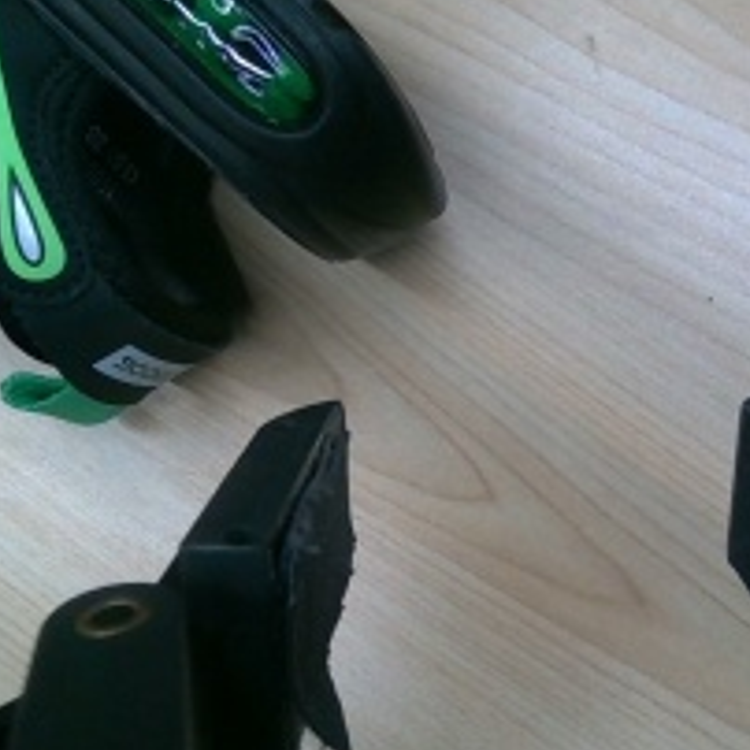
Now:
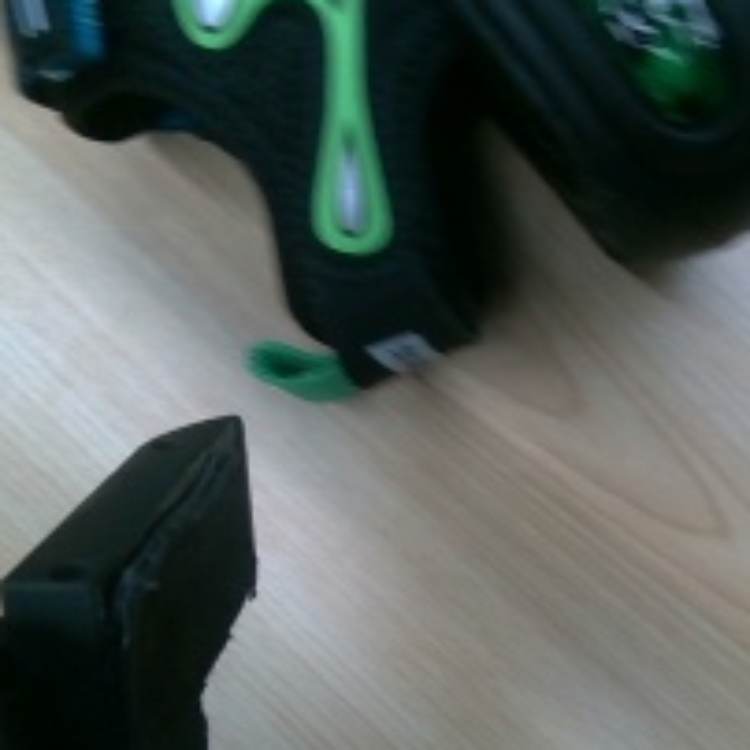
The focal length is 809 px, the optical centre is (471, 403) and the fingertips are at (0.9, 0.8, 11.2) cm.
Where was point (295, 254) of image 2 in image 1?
out of view
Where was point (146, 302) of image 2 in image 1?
out of view
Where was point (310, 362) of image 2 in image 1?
[54, 386]
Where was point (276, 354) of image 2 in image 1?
[29, 384]
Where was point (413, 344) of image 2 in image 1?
[133, 356]
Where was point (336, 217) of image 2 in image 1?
[21, 250]
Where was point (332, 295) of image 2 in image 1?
[37, 320]
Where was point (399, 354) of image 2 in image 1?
[124, 367]
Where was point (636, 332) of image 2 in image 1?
[389, 323]
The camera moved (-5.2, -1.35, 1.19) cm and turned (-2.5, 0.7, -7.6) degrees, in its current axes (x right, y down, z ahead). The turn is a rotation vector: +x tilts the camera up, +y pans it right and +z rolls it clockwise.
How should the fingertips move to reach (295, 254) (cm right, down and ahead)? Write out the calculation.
Match in image 1: out of view, so can't triangulate
Depth by eye ≈ 12.2 cm
Right of the camera = (x - centre x) * depth / focal length = (295 - 471) * 12.2 / 809 = -2.7 cm
Down from the camera = (y - centre y) * depth / focal length = (254 - 403) * 12.2 / 809 = -2.2 cm
From the fingertips = (right, down, depth) - fingertips = (-2.7, -2.2, 12.2) - (0.9, 0.8, 11.2) = (-3.6, -3.0, 1.0) cm
Between the fingers? no
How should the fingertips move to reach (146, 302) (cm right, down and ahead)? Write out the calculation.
Match in image 1: out of view, so can't triangulate
Depth by eye ≈ 17.2 cm
Right of the camera = (x - centre x) * depth / focal length = (146 - 471) * 17.2 / 809 = -6.9 cm
Down from the camera = (y - centre y) * depth / focal length = (302 - 403) * 17.2 / 809 = -2.1 cm
From the fingertips = (right, down, depth) - fingertips = (-6.9, -2.1, 17.2) - (0.9, 0.8, 11.2) = (-7.8, -2.9, 6.0) cm
Between the fingers? no
